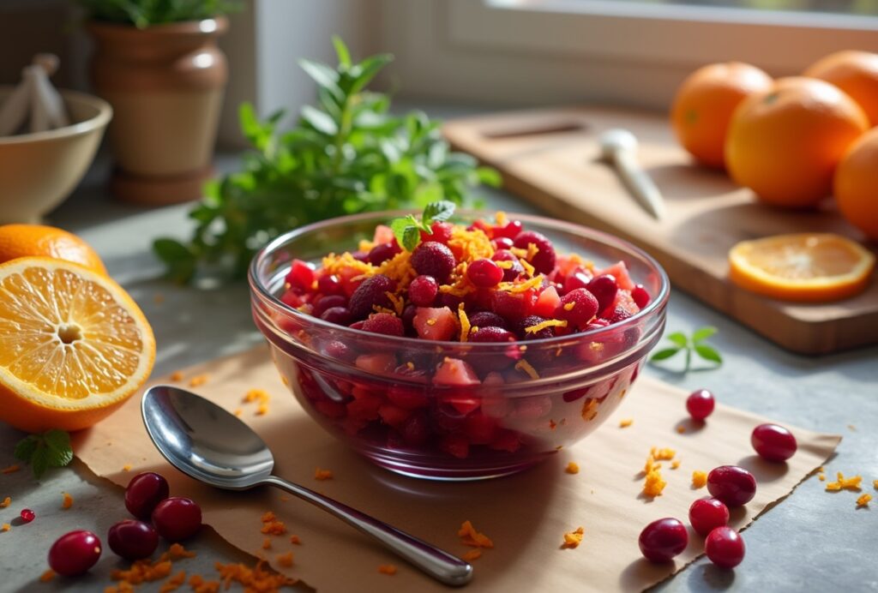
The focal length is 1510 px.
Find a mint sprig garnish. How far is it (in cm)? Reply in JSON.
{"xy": [424, 224], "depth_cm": 62.5}
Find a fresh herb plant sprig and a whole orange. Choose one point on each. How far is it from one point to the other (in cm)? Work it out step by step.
Fresh herb plant sprig: at (323, 170), depth ≈ 80.1 cm
Whole orange: at (792, 140), depth ≈ 81.7 cm
Offset in the image plane ≈ 25.2 cm
Depth offset = 81.7 - 80.1 = 1.6 cm
Total distance = √(offset in the image plane² + depth offset²) = √(25.2² + 1.6²) = 25.3 cm
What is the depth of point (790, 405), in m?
0.686
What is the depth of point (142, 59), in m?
0.877
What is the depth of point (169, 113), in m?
0.894
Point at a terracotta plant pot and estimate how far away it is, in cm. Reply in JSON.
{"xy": [161, 104], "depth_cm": 89.1}
